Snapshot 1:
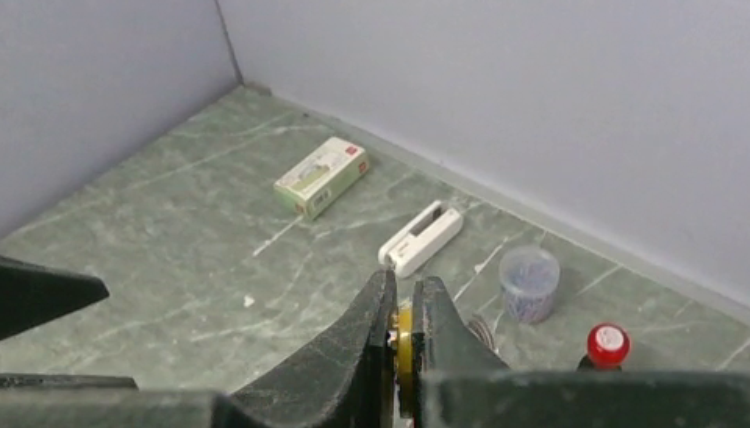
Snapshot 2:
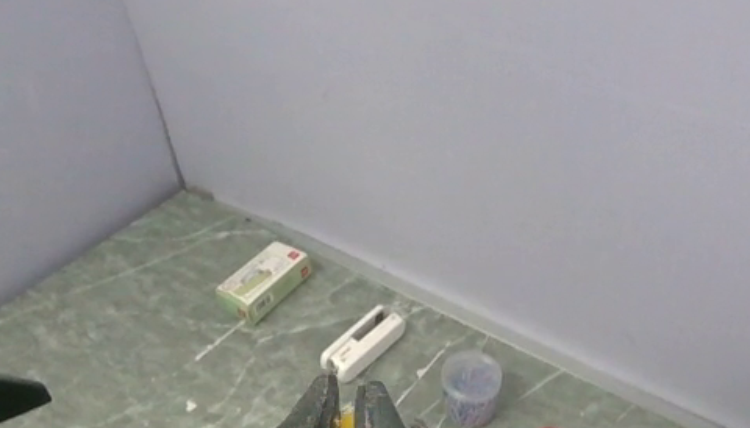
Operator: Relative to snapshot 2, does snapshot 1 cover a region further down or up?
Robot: down
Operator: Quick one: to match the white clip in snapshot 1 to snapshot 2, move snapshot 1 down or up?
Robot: down
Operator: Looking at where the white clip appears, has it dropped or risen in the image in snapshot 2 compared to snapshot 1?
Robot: dropped
